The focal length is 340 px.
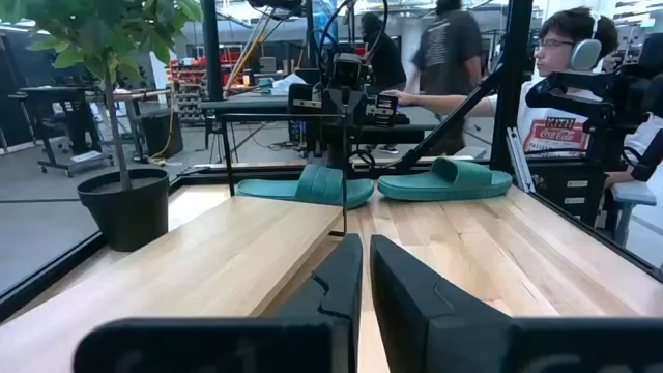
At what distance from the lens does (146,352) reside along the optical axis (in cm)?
3.5

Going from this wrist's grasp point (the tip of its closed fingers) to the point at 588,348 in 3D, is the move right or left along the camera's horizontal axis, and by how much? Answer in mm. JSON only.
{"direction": "right", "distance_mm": 17}

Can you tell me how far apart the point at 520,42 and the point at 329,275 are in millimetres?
728

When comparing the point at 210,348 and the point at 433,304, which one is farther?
the point at 433,304

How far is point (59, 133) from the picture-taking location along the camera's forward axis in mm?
3366

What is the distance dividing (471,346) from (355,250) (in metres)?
0.05

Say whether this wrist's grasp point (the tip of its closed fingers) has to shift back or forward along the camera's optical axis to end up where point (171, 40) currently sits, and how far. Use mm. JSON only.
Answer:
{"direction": "forward", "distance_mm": 352}

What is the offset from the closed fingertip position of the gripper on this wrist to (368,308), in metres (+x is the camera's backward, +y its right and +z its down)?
(-0.198, 0.021, 0.090)

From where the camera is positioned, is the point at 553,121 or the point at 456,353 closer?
the point at 456,353

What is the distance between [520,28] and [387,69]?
0.952ft

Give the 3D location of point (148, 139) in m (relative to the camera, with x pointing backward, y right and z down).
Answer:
(-3.493, -1.946, -0.528)

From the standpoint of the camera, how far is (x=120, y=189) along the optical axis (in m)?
0.50

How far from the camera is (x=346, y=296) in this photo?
2.55 inches

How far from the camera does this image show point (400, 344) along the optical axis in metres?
0.07

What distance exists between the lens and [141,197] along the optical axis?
0.47 meters

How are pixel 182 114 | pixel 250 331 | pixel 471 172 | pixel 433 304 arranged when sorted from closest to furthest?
pixel 250 331 < pixel 433 304 < pixel 471 172 < pixel 182 114

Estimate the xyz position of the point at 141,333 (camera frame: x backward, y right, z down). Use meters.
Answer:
(-0.035, -0.020, 0.015)

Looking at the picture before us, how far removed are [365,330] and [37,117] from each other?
14.031 ft

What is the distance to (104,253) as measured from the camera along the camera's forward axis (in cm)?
49.2

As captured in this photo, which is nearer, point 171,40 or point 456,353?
point 456,353

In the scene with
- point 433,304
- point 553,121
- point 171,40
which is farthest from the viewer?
point 553,121

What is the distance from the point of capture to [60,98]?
324.1 centimetres

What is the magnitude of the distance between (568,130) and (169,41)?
0.83m

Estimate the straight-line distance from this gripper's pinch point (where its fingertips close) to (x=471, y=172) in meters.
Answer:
0.51

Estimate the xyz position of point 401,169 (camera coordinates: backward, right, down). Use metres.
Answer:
(-0.688, 0.137, -0.042)

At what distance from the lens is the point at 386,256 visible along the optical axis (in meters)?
0.09
